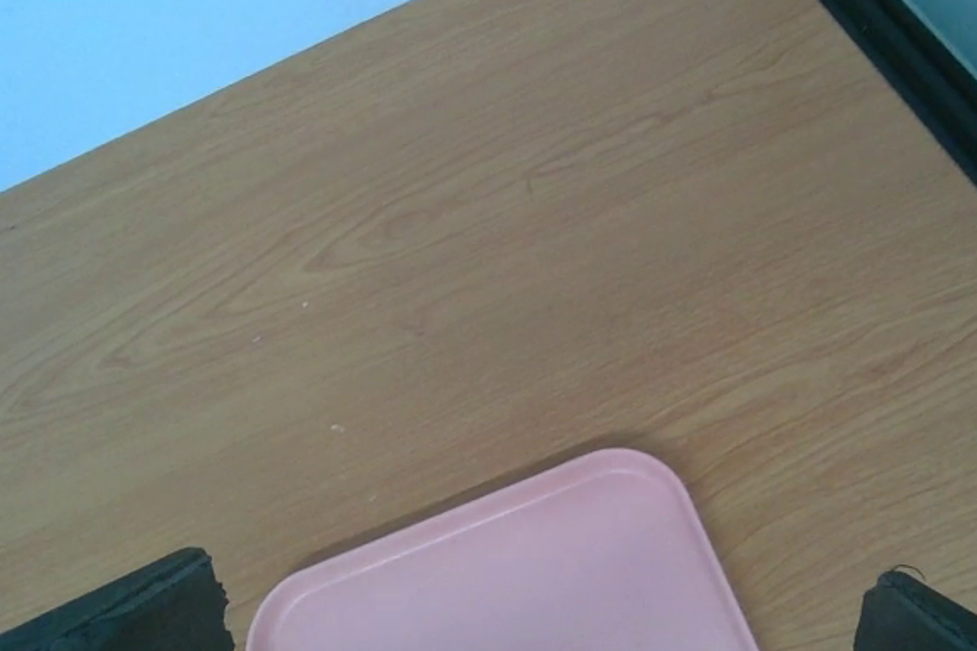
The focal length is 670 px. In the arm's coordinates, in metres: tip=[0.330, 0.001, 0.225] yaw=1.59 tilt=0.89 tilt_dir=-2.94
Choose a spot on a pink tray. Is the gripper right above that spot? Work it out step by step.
Pink tray: at (550, 629)
Going straight down, the gripper lands at: (657, 641)
Error right in the picture ≈ -0.047 m
Error up in the picture ≈ 0.005 m
Picture right, in the arm's axes = (cos(yaw), sin(yaw)) = (cos(1.59), sin(1.59)) = (-0.019, 1.000)
Picture up, in the arm's axes = (-sin(yaw), cos(yaw)) = (-1.000, -0.019)
Move = error right × picture right + error up × picture up = -0.047 × (-0.019, 1.000) + 0.005 × (-1.000, -0.019) = (-0.004, -0.047) m
New position = tip + move = (0.330, 0.001) + (-0.004, -0.047) = (0.326, -0.046) m
Length of the move = √((-0.004)² + (-0.047)²) = 0.047 m
Lined up (within 0.02 m)? 0.047 ≥ 0.02, so no
